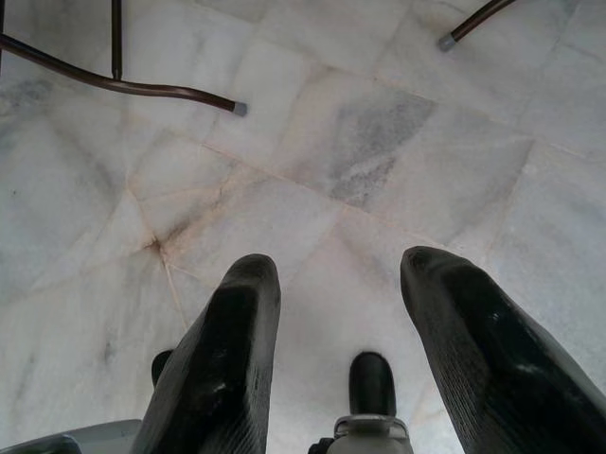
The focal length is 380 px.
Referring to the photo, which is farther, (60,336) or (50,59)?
(60,336)

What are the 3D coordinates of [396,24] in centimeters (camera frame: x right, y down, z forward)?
(18.6, -40.6, 77.4)

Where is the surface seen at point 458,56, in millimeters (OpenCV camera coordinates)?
(299, -325, 740)

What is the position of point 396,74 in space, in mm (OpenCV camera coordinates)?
(180, -294, 749)

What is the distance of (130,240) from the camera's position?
29.61 inches

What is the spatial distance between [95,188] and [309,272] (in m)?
0.489

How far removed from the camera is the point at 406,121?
724 millimetres

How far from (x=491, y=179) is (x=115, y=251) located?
0.720 metres

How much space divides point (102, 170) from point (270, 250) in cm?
41.1

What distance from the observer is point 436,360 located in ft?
0.278

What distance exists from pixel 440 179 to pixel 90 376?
2.406ft

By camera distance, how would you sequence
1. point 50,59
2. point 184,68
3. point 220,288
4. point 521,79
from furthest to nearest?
point 184,68
point 521,79
point 50,59
point 220,288

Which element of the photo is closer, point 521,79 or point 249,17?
point 521,79

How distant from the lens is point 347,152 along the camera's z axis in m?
0.726

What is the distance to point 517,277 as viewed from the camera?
63.9cm

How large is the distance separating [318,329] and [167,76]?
627 millimetres

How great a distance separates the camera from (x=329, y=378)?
0.635m

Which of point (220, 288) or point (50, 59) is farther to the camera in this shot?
point (50, 59)

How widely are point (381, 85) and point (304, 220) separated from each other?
307mm

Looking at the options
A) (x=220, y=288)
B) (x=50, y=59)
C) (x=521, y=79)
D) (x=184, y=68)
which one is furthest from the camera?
(x=184, y=68)

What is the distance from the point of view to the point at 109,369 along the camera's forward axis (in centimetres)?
69.6

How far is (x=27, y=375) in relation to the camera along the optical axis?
2.363 feet

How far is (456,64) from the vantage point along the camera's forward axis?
0.736 meters
